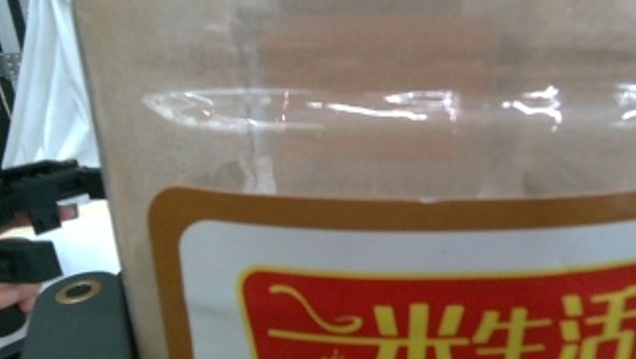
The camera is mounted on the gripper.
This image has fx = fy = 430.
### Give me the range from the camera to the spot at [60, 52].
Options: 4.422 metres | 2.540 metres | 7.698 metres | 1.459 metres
1.459 metres

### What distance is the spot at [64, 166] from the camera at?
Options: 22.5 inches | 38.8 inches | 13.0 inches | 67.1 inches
13.0 inches

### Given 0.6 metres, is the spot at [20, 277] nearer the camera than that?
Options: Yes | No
Yes

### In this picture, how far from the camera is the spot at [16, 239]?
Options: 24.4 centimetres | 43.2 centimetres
24.4 centimetres

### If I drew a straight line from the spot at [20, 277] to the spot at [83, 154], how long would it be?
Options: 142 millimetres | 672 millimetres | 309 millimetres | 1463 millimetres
1463 millimetres

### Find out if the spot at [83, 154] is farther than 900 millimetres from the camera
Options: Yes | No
Yes

